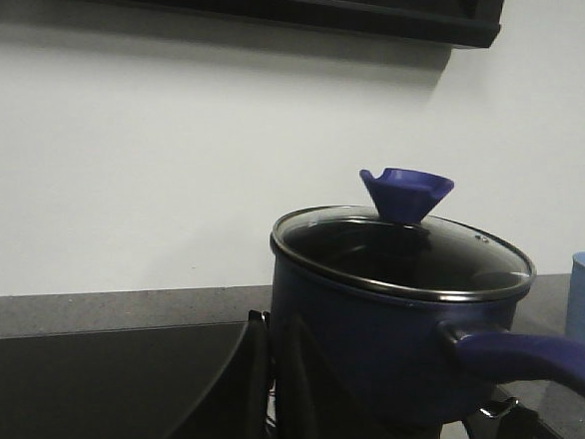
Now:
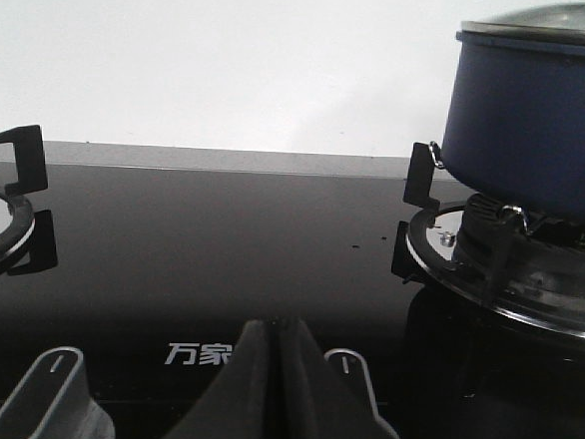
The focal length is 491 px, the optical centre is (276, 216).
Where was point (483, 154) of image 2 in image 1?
hidden
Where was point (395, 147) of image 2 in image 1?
[244, 277]
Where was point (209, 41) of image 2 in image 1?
[48, 192]
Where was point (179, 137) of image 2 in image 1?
[17, 285]
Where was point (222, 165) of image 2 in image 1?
[64, 319]
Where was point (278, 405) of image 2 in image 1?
on the gripper
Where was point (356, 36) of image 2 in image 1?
[200, 182]
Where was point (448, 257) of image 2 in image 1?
out of view
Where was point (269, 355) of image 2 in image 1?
on the gripper
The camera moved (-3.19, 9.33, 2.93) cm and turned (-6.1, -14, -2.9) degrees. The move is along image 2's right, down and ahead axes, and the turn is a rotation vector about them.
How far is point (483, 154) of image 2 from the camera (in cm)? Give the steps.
In image 1: hidden, so can't triangulate
Depth ≈ 27.9 cm
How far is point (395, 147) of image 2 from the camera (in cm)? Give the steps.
In image 1: (244, 277)
Lens distortion: small
Without the rotation = (244, 277) rotated by (6.1, 14, 2.9) degrees = (363, 226)
Disparity in y = 226 − 147 = 79 px
Pixels from centre = 226 − 216 = 10 px
Depth = (focal length × move down − pixels from centre × move ahead) / disparity = (491 × 9.33 − 10 × 2.93) / 79 = (4581.03 − 29.3) / 79 = 4551.73 / 79 = 57.6 cm
